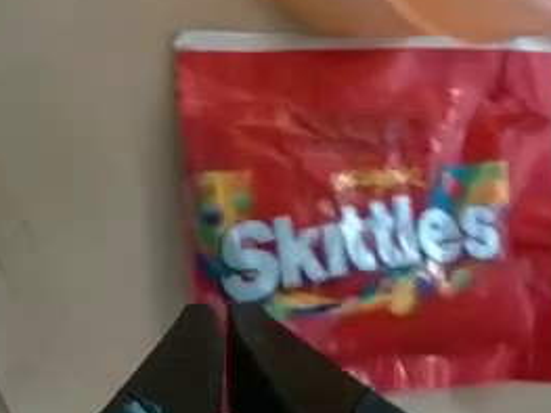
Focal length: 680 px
[request] Report the depth value at the red candy packet at x=380, y=237. Answer in centimetres. A rough figure will do. Just the number.
[reply] 14
[request] What distance separates point x=212, y=70 from the red candy packet at x=380, y=237 in centimetres? A rough figure will do. Just the number.
[reply] 5
[request] Tell me which of point x=86, y=9 and point x=516, y=233 sits nearer to the lens.
[reply] point x=86, y=9
[request] Find the depth of point x=212, y=70. Answer in centimetres. A rough figure will do. Just the number.
[reply] 13
[request] Which is closer: point x=510, y=45, point x=65, y=403?
[reply] point x=65, y=403
[request] Find which of point x=11, y=309 and point x=447, y=61 lies farther from the camera.
[reply] point x=447, y=61
[request] In three-dimensional space, how far apart are point x=11, y=309 and point x=86, y=9 in centimetres? A rough figure will do. Just the number.
[reply] 6
